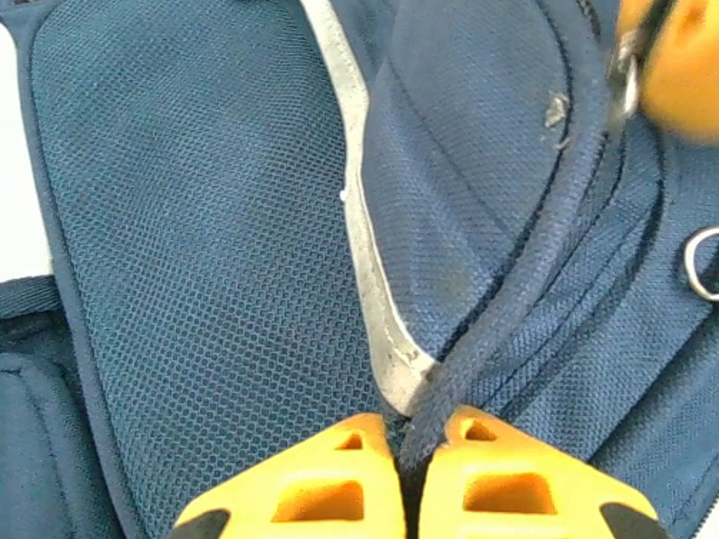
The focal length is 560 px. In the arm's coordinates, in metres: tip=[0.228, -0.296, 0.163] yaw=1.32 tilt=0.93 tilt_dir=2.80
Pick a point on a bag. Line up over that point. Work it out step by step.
Bag: at (209, 180)
Spot straight below the gripper: (407, 437)
Error right in the image ≈ -0.052 m
Error up in the image ≈ 0.072 m
Image right, in the arm's axes = (cos(yaw), sin(yaw)) = (cos(1.32), sin(1.32)) = (0.248, 0.969)
Image up, in the arm's axes = (-sin(yaw), cos(yaw)) = (-0.969, 0.248)
Move = error right × image right + error up × image up = -0.052 × (0.248, 0.969) + 0.072 × (-0.969, 0.248) = (-0.083, -0.033) m
New position = tip + move = (0.228, -0.296) + (-0.083, -0.033) = (0.145, -0.329) m
Length of the move = √((-0.083)² + (-0.033)²) = 0.089 m
Already lined up (within 0.02 m)? 0.089 ≥ 0.02, so no
